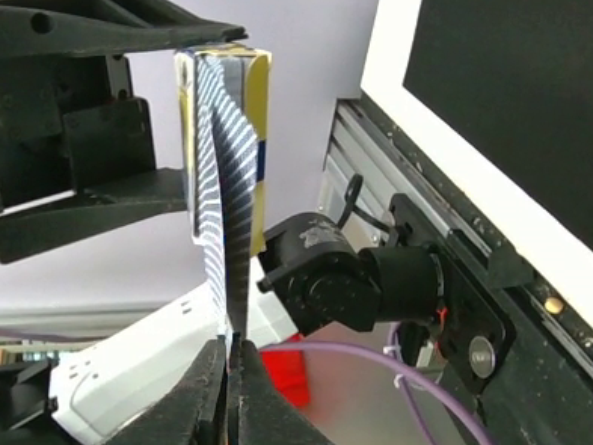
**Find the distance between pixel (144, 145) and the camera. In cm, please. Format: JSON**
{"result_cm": 31.0}

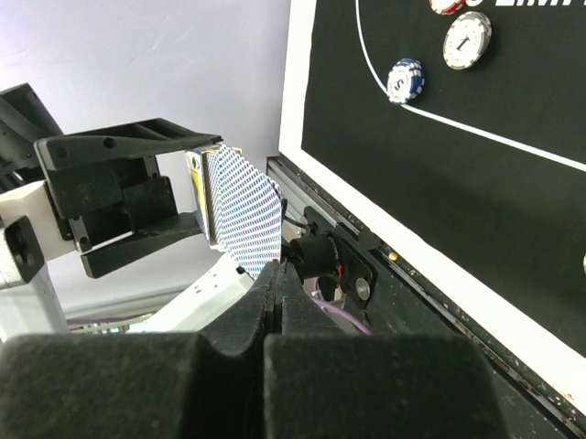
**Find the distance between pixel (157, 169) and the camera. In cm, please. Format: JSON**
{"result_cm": 32.9}

